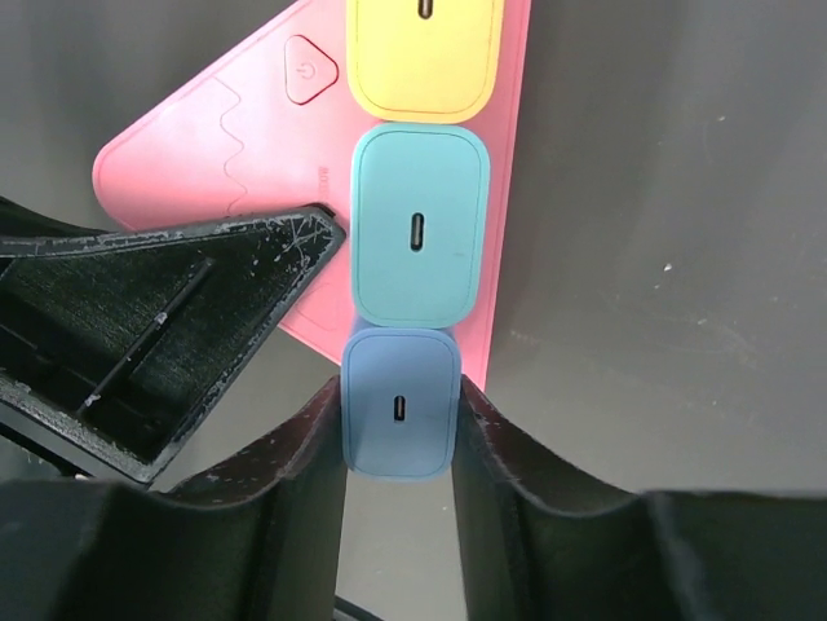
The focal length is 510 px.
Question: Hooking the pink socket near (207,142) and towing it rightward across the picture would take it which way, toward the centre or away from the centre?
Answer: toward the centre

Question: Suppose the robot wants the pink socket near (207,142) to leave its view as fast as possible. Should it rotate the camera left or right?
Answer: right

